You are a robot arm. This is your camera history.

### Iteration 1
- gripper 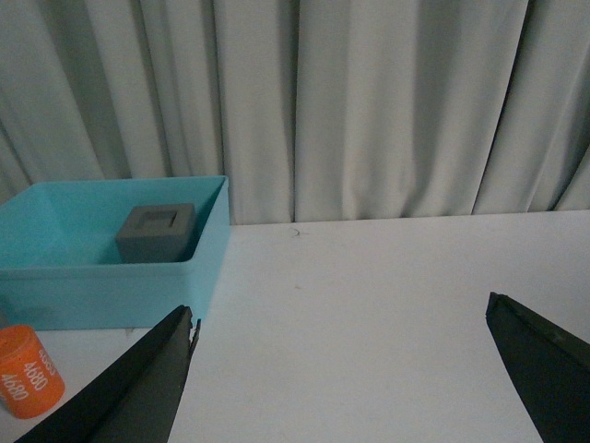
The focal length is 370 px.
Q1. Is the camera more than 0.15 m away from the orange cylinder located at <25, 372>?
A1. yes

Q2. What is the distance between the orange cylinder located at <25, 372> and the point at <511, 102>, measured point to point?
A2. 0.691 m


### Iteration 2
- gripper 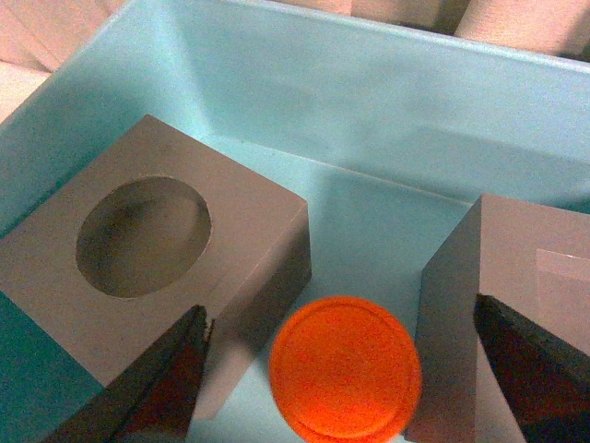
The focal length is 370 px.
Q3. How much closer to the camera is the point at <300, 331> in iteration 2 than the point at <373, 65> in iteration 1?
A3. 0.398 m

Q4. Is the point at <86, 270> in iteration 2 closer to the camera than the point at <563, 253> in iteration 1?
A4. yes

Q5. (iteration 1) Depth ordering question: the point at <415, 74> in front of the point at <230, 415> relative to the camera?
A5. no

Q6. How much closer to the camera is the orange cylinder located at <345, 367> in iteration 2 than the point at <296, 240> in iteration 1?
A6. 0.498 m

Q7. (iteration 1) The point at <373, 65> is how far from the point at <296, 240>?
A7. 0.291 m

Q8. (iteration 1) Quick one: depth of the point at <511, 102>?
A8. 0.549 m

